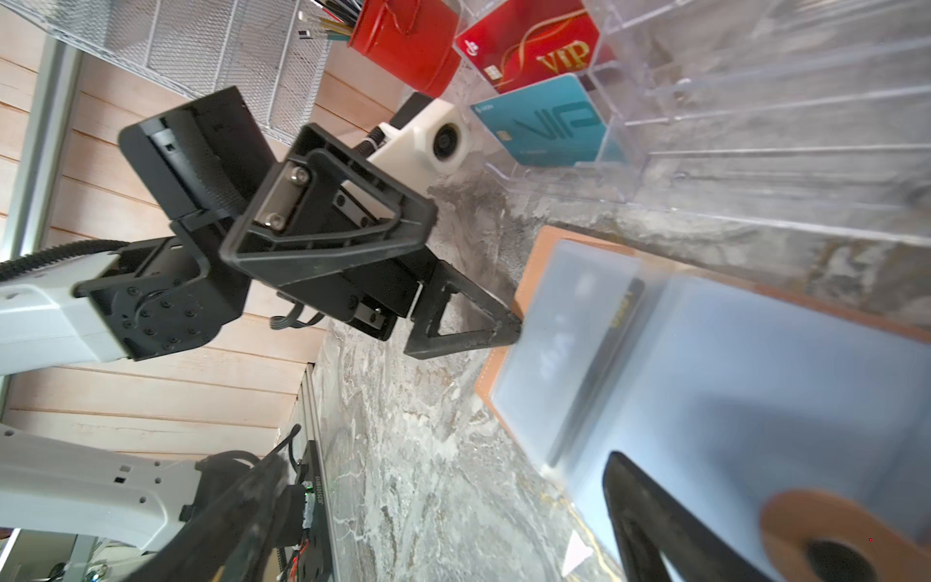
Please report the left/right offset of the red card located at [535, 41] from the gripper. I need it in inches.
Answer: Right: 1.6 in.
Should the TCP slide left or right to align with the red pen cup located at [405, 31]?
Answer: Left.
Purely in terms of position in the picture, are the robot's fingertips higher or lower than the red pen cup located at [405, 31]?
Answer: Lower.
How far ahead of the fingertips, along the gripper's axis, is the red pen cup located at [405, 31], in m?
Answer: 0.385 m.
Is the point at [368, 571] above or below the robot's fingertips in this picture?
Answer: Below.
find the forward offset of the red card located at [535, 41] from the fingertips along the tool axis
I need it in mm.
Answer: 128 mm.
